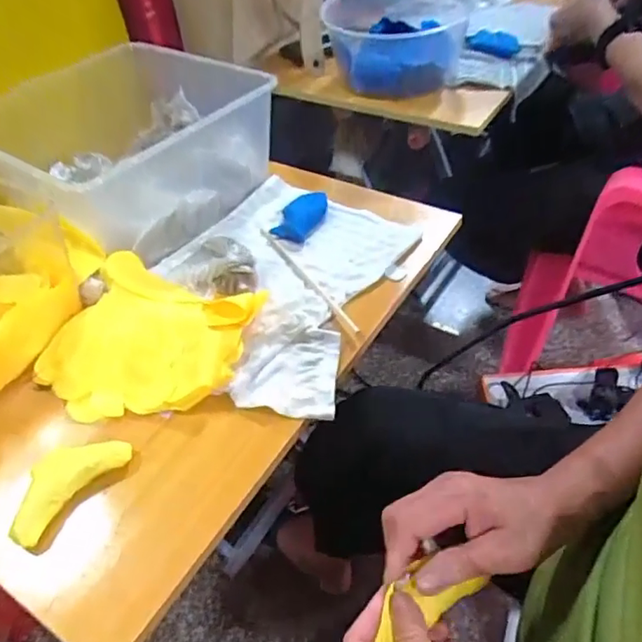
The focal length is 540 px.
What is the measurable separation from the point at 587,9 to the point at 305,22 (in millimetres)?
421

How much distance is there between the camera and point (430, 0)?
106.7 cm

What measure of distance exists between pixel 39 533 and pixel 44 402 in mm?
142

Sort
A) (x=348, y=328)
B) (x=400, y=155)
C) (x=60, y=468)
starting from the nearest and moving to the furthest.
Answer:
(x=60, y=468) → (x=348, y=328) → (x=400, y=155)

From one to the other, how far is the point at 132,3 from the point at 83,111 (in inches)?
10.25

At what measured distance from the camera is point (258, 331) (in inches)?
22.26

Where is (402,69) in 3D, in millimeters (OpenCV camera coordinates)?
(120, -369, 809)

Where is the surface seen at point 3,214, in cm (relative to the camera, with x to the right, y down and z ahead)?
(-37.0, -12.3, 63.2)

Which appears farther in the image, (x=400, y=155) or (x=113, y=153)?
(x=400, y=155)

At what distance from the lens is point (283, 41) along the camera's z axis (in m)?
1.021

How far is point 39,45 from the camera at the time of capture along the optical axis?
102.8 centimetres

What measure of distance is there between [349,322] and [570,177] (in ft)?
2.129

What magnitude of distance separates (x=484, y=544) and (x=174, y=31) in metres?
1.002

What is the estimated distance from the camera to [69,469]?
44.7 centimetres

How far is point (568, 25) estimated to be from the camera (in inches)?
31.31

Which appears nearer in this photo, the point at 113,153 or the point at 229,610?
the point at 229,610

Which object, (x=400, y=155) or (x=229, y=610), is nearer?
(x=229, y=610)

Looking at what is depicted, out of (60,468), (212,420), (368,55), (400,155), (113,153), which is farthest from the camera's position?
(400,155)

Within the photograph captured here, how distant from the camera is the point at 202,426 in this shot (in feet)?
1.629

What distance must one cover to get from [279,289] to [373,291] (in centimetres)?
10.4

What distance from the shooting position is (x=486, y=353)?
1120mm

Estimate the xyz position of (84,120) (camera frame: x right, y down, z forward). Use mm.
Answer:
(-365, -308, 844)

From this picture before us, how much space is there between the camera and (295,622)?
31.66 inches
